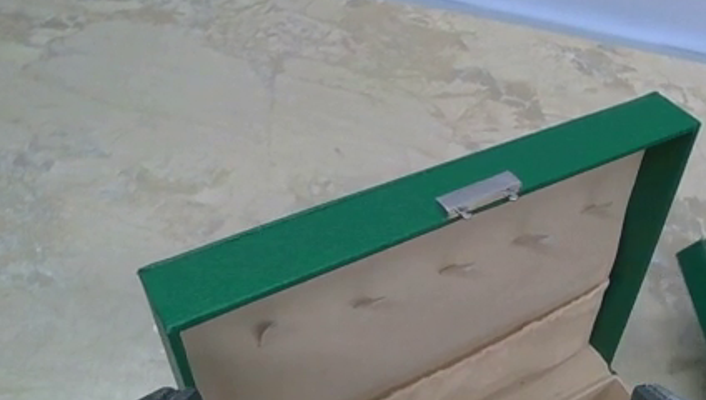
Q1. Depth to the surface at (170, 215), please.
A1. 0.503 meters

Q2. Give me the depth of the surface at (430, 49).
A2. 0.634 meters

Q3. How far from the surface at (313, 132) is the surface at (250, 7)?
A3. 0.145 meters

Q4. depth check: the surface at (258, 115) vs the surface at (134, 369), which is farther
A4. the surface at (258, 115)

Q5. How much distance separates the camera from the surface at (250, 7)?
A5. 0.638 meters

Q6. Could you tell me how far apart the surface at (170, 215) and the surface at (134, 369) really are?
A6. 0.112 meters

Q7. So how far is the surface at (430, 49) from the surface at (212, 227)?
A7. 0.257 meters

